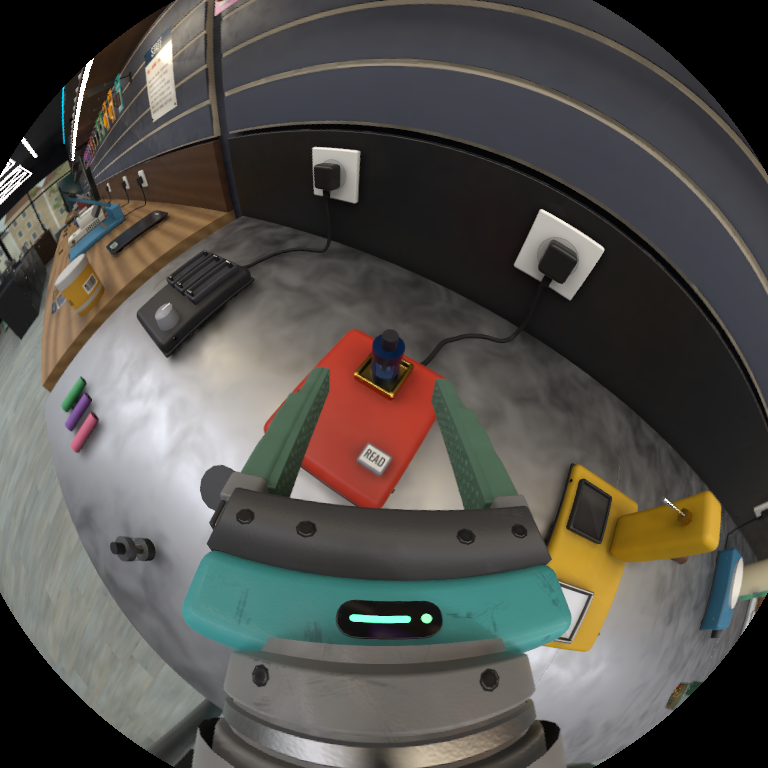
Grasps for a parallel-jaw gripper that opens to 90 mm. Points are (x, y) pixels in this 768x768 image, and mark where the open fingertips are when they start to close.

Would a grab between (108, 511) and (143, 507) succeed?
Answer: No

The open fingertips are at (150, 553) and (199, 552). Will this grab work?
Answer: No

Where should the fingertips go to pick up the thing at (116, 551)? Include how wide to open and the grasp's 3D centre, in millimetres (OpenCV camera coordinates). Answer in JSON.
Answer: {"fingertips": [[132, 526], [140, 571]], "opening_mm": 46, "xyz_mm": [-240, 160, 135]}

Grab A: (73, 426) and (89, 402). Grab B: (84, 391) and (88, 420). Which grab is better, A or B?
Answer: B

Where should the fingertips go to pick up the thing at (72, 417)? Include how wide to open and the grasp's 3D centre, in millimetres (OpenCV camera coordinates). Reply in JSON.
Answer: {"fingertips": [[68, 435], [95, 393]], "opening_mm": 88, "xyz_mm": [-450, 45, 199]}

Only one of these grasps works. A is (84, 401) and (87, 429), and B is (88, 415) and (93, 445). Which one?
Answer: B

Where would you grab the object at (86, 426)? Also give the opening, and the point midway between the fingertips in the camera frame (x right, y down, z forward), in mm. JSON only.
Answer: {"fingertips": [[74, 455], [101, 410]], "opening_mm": 87, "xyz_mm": [-411, 69, 190]}

